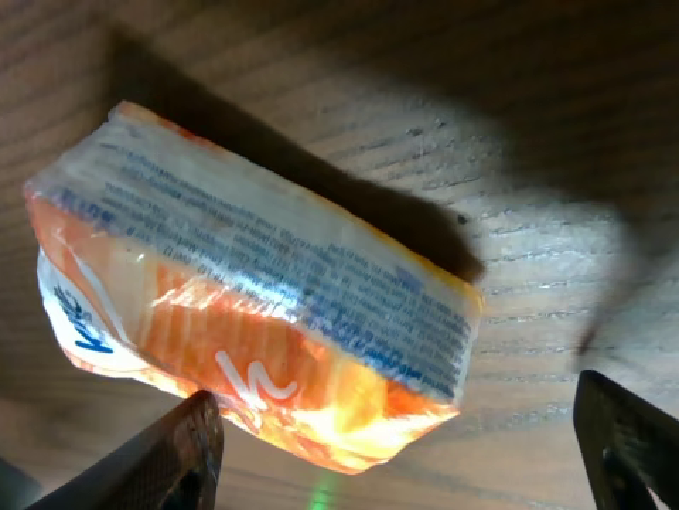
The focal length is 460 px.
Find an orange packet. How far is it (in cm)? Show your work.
Pixel: (248, 299)
Edge pixels: (26, 195), (458, 409)
Size in pixels = √((458 − 26)² + (409 − 195)²) = 482 px
Physical size ≈ 7.6 cm
Distance from the camera = focal length × physical size ÷ size in pixels = 460 × 7.6 ÷ 482 = 7.3 cm
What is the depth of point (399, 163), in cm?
7.6
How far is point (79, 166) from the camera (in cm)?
7.0
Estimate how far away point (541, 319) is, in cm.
9.2
